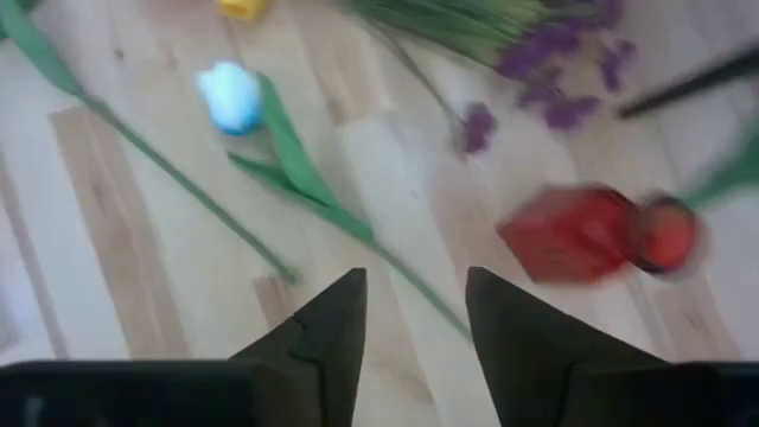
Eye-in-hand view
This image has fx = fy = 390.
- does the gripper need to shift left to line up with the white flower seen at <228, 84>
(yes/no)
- Yes.
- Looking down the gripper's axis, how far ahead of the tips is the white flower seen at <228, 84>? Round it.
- 15 cm.
